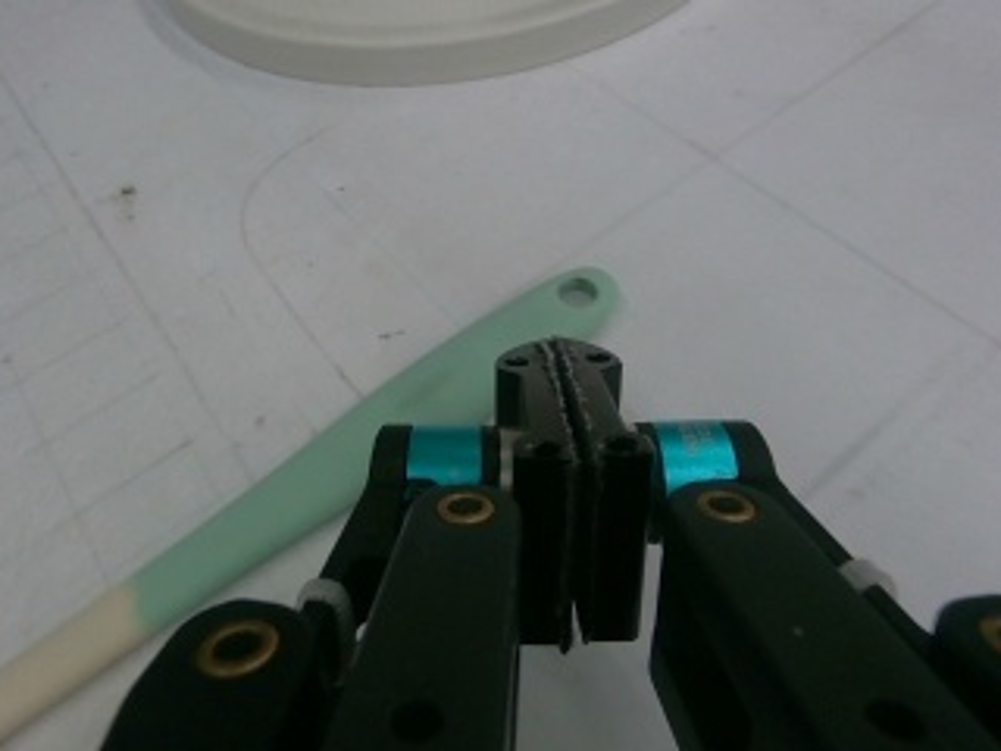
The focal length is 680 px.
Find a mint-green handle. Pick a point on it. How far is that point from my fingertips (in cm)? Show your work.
Where the fingertips would meet: at (534, 414), depth ≈ 11.2 cm
Mint-green handle: at (439, 395), depth ≈ 11.5 cm
Ahead = object depth − fingertip depth = 11.5 − 11.2 = 0.3 cm
Right of the fingertips ≈ -1.6 cm
Down from the fingertips ≈ -0.3 cm
Straight-line distance = √(ahead² + right² + down²) = √(0.3² + (-1.6)² + (-0.3)²) = 1.7 cm
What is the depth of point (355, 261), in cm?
14.6
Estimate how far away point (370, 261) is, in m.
0.145
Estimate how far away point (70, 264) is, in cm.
15.3
